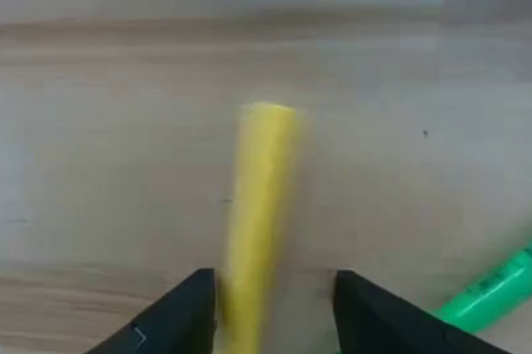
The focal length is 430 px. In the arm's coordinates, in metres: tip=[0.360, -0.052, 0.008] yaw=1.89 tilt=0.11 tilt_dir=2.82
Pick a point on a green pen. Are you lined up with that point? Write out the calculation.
Green pen: at (494, 295)
Spot straight below the gripper: (275, 287)
Error right in the image ≈ 0.052 m
Error up in the image ≈ 0.001 m
Image right, in the arm's axes = (cos(yaw), sin(yaw)) = (cos(1.89), sin(1.89)) = (-0.314, 0.949)
Image up, in the arm's axes = (-sin(yaw), cos(yaw)) = (-0.949, -0.314)
Move = error right × image right + error up × image up = 0.052 × (-0.314, 0.949) + 0.001 × (-0.949, -0.314) = (-0.017, 0.049) m
New position = tip + move = (0.360, -0.052) + (-0.017, 0.049) = (0.343, -0.003) m
Distance to move = √((-0.017)² + 0.049²) = 0.052 m
Lined up (within 0.02 m)? 0.052 ≥ 0.02, so no
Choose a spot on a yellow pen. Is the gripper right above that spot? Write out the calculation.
Yellow pen: at (252, 224)
Spot straight below the gripper: (275, 287)
Error right in the image ≈ -0.006 m
Error up in the image ≈ 0.019 m
Image right, in the arm's axes = (cos(yaw), sin(yaw)) = (cos(1.89), sin(1.89)) = (-0.314, 0.949)
Image up, in the arm's axes = (-sin(yaw), cos(yaw)) = (-0.949, -0.314)
Move = error right × image right + error up × image up = -0.006 × (-0.314, 0.949) + 0.019 × (-0.949, -0.314) = (-0.016, -0.012) m
New position = tip + move = (0.360, -0.052) + (-0.016, -0.012) = (0.344, -0.064) m
Distance to move = √((-0.016)² + (-0.012)²) = 0.02000 m
Lined up (within 0.02 m)? 0.02000 ≥ 0.02, so no
